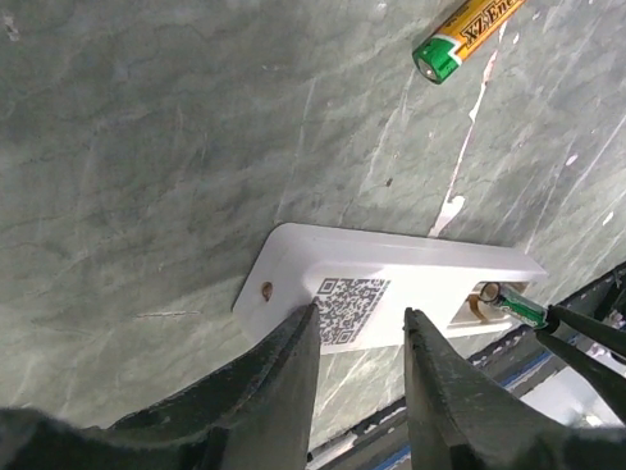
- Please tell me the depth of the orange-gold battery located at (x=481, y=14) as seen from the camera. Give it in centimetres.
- 13.8 cm
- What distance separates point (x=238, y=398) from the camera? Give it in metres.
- 0.086 m
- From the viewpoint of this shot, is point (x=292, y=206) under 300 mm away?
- yep
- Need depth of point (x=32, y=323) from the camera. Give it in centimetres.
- 12.7 cm
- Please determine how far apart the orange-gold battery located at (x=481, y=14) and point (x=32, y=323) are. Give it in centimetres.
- 12.8 cm
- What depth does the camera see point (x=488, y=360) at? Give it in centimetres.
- 34.3 cm
